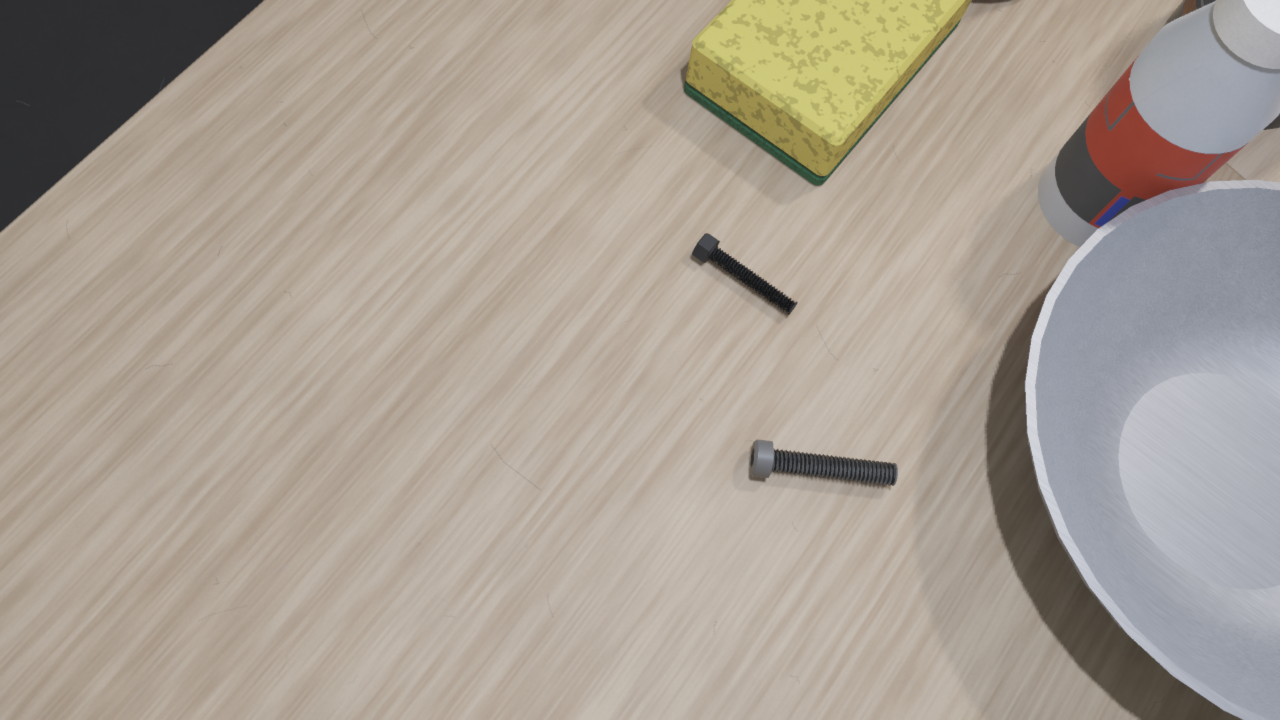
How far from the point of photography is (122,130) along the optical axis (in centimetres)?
38.2

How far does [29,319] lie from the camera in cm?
35.4

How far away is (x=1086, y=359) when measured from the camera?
0.361 m

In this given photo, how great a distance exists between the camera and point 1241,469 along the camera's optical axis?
363 millimetres

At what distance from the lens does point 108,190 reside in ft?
1.223

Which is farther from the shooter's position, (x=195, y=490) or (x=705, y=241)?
(x=705, y=241)

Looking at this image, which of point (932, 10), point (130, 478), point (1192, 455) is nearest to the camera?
point (130, 478)

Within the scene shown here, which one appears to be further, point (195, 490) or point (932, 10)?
point (932, 10)

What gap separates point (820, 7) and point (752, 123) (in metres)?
0.049

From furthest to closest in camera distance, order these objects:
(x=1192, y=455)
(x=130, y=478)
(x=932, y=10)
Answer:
(x=932, y=10), (x=1192, y=455), (x=130, y=478)

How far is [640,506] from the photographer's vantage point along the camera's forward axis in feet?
1.138

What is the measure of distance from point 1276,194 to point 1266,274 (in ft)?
0.104

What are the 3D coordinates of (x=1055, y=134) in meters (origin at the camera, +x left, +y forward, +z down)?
(-0.163, 0.411, -0.088)

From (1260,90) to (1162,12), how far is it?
0.149 meters

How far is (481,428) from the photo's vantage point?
35.2cm

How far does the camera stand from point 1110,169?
0.356m

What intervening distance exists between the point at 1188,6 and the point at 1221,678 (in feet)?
0.843

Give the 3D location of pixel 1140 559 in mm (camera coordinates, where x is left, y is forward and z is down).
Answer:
(-166, 348, 66)

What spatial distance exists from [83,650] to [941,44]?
0.373m

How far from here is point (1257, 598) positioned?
1.138 ft

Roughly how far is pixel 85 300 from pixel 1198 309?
388 millimetres

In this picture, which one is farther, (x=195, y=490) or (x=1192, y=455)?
(x=1192, y=455)

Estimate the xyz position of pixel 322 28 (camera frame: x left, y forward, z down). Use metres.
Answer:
(0.122, 0.403, -0.127)
